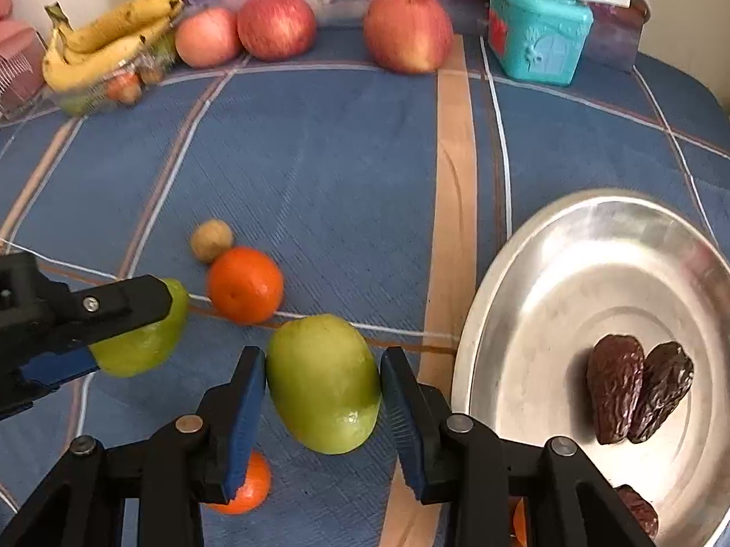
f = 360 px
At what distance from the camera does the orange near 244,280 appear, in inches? I'd say 6.6 in.
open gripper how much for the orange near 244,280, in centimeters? roughly 3.8 cm
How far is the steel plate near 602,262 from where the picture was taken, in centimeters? Close to 16.1 cm.
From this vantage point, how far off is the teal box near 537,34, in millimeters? It's about 198 mm away.
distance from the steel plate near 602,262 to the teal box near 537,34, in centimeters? My estimate is 18.0 cm.
